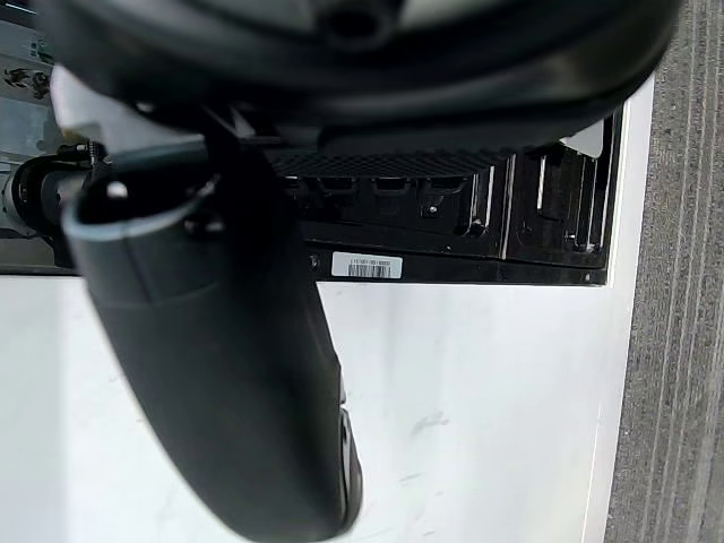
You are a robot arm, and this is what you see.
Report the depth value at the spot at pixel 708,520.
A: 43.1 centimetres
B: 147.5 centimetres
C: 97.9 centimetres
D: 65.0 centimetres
A
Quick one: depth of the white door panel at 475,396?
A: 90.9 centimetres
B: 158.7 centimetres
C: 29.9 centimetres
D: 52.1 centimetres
C
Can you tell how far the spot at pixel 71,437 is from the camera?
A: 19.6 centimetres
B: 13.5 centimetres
B
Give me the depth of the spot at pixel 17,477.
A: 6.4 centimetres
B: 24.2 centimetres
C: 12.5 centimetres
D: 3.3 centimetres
C
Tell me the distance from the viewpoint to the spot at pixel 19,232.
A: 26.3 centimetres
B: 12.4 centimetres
B
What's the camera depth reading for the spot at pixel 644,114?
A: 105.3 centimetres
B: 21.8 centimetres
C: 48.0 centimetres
C
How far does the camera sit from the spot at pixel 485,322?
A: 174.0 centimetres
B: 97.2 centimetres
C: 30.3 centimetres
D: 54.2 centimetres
C
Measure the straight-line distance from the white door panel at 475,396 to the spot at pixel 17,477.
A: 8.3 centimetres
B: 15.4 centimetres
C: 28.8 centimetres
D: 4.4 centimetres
C
